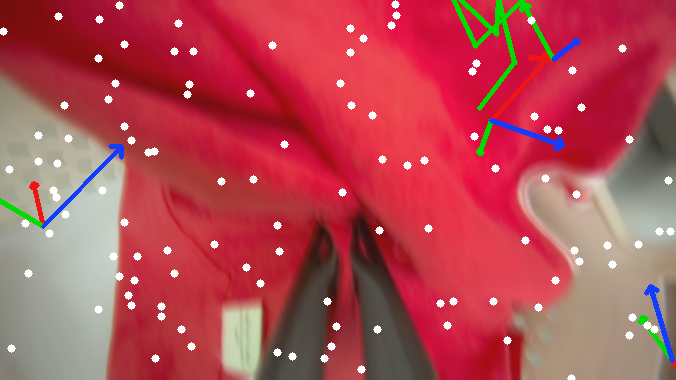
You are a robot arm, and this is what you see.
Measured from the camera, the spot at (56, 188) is 133 millimetres away.
